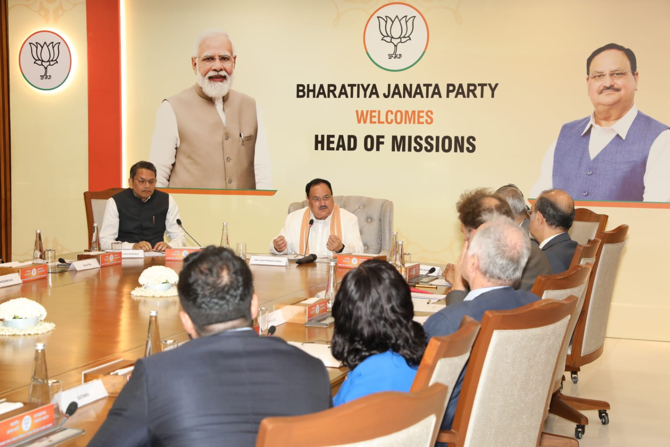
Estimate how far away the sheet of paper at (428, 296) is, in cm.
328.9
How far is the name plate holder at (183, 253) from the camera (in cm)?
417.6
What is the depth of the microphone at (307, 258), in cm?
435.9
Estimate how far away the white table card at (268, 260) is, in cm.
429.3
